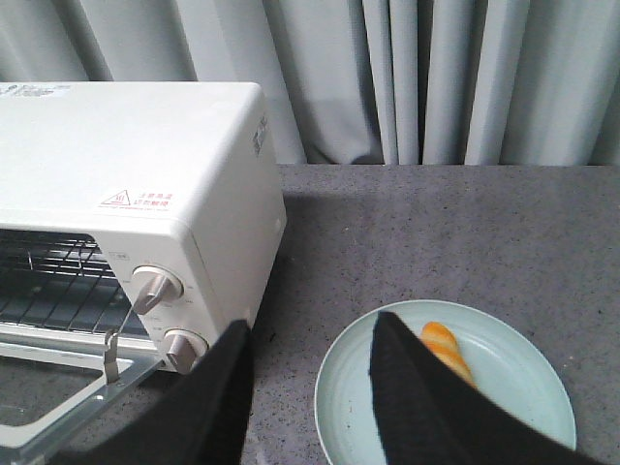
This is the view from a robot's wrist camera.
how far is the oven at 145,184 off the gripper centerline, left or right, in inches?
4.6 to the left
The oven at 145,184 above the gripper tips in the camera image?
yes
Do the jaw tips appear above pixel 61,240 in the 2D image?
no
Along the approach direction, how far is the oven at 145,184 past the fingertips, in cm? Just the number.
23.3
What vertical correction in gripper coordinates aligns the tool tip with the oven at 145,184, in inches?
0.9 down
